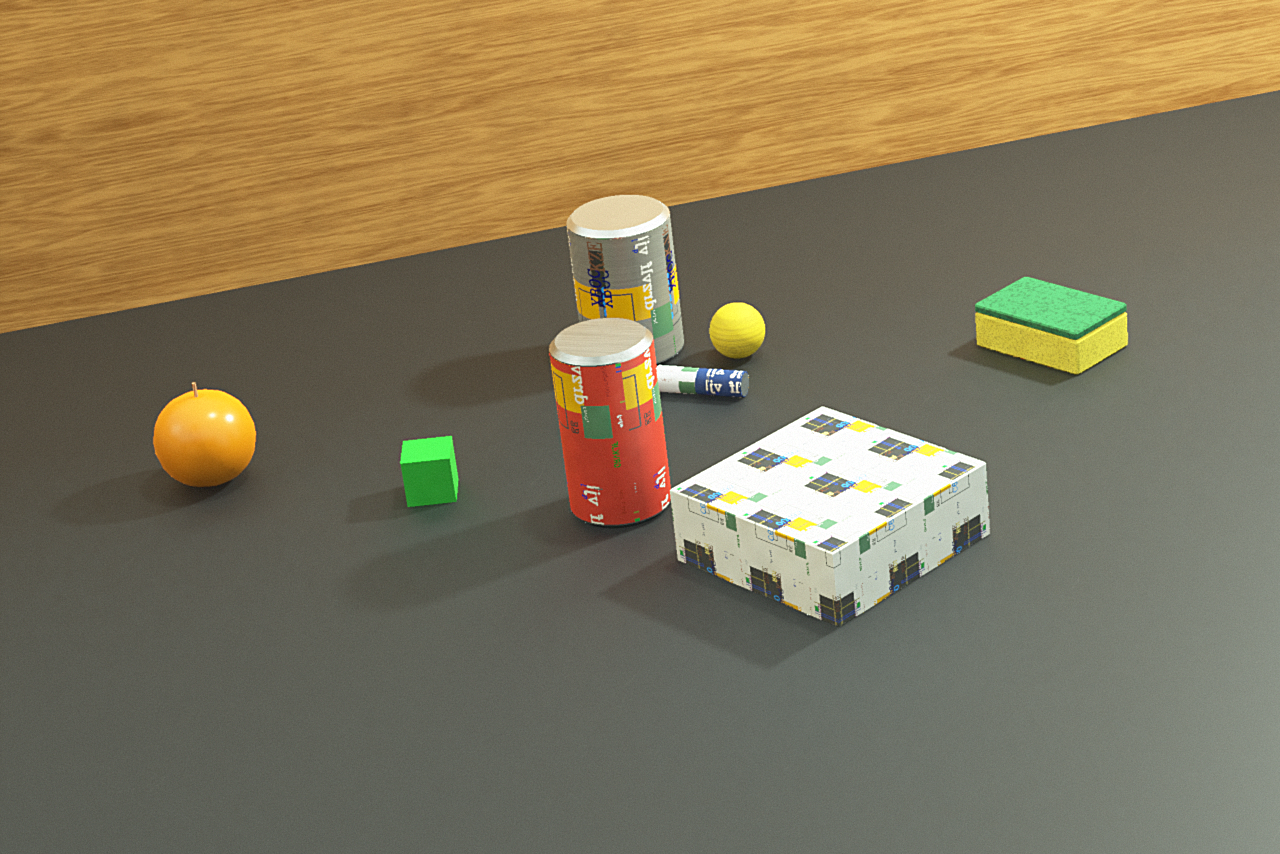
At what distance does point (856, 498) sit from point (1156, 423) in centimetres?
26.5

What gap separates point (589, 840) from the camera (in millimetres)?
1428

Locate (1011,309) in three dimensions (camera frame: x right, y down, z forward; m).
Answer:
(0.260, -0.082, 1.889)

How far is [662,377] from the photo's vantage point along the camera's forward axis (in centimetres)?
189.5

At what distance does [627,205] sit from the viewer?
1.93m

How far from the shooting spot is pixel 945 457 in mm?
1662

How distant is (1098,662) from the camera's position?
5.017 feet

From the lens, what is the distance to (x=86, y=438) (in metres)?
1.94

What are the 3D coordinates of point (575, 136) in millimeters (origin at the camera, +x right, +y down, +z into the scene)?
(-53, -237, 2205)

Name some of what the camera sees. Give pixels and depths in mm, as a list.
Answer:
- box (831,514): 1613 mm
- can (610,422): 1696 mm

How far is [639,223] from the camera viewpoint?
74.84 inches

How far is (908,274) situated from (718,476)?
1.404 feet

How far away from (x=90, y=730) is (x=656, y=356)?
539 millimetres

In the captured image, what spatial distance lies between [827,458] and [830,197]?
1.844 feet

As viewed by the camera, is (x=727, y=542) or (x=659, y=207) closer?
(x=727, y=542)

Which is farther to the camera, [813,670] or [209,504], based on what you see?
[209,504]

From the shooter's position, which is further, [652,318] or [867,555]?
[652,318]

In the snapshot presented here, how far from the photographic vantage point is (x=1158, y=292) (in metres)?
1.97
